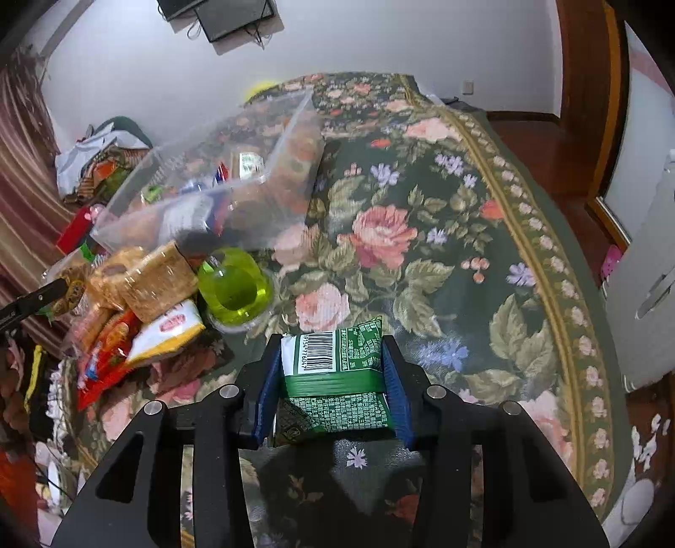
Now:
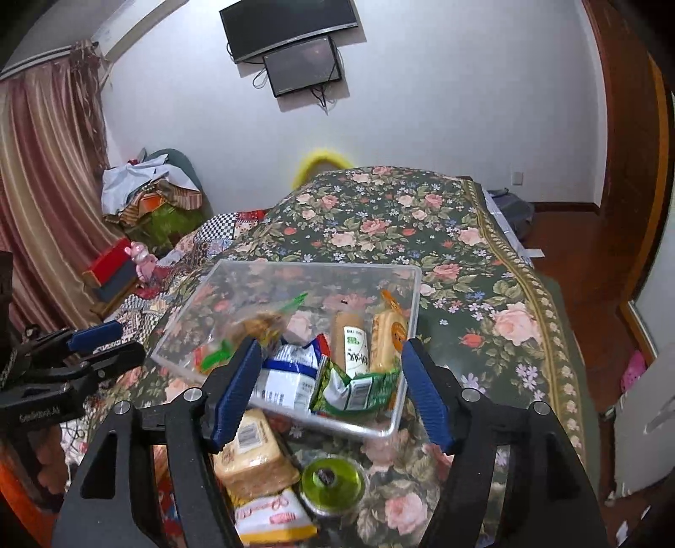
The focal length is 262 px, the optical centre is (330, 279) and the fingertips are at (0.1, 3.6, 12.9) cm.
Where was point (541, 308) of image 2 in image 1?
[461, 121]
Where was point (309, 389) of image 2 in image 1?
[206, 205]
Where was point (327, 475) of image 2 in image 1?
[217, 259]
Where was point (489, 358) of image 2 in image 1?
[400, 151]
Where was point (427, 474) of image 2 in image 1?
[345, 263]
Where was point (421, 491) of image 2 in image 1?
[338, 280]
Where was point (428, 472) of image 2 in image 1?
[346, 261]
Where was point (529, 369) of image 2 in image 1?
[451, 158]
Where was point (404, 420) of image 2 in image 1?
[314, 218]
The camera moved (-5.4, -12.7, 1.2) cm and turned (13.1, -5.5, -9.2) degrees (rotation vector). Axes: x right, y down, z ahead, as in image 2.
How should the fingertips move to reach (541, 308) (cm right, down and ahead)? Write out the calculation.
In image 1: (461, 121)
Lens distortion: too large to triangulate
Estimated depth ≈ 22.1 cm
Right of the camera ≈ 23.8 cm
Down from the camera ≈ 3.2 cm
Offset = (right, down, depth) - fingertips = (23.8, 3.2, 22.1) - (0.1, 3.6, 12.9) = (23.7, -0.4, 9.2) cm
Between the fingers? no
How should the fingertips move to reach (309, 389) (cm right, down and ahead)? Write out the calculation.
In image 1: (206, 205)
Lens distortion: too large to triangulate
Estimated depth ≈ 20.9 cm
Right of the camera ≈ -1.8 cm
Down from the camera ≈ 9.4 cm
Offset = (right, down, depth) - fingertips = (-1.8, 9.4, 20.9) - (0.1, 3.6, 12.9) = (-1.9, 5.8, 8.0) cm
Between the fingers? no
